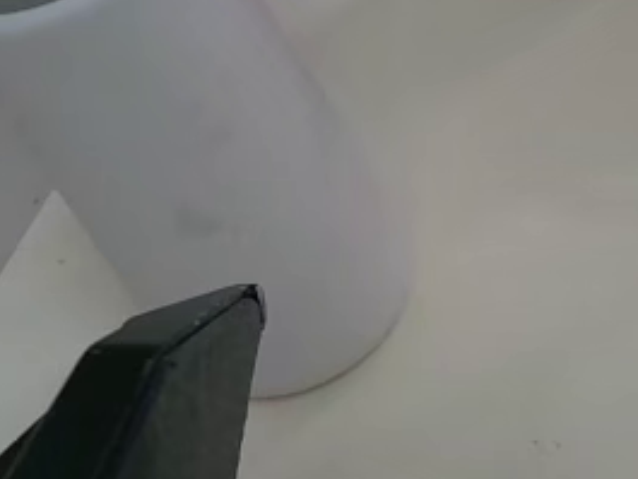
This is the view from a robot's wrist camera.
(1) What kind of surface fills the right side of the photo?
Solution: It is a plain, pale off-white surface with a few faint marks.
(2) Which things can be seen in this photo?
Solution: A white rounded cup-like object, a dark pointed gripper finger, a pale pointed piece
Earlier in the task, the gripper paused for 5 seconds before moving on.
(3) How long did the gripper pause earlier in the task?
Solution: The gripper paused for 5 seconds.
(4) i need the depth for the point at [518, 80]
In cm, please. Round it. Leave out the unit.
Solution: 34
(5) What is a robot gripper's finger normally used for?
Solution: Gripping and holding objects
